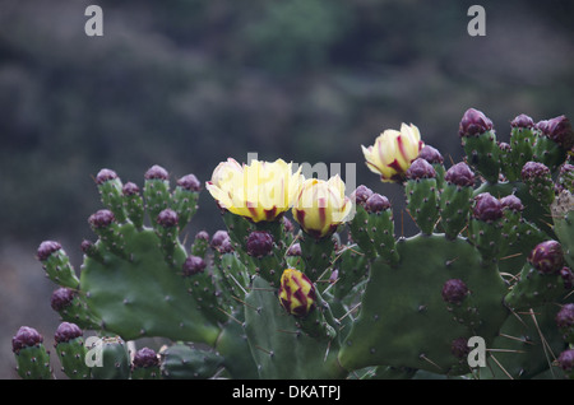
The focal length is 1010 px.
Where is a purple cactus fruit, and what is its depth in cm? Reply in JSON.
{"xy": [473, 124], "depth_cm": 81.5}
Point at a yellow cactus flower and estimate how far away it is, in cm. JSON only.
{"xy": [255, 187], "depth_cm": 75.8}
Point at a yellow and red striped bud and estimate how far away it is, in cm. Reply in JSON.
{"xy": [322, 206], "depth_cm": 74.8}
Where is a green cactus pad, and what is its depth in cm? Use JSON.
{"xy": [422, 307], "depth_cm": 76.9}
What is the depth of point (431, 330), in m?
0.767
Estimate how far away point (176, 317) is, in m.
0.934
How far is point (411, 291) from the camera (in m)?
0.777
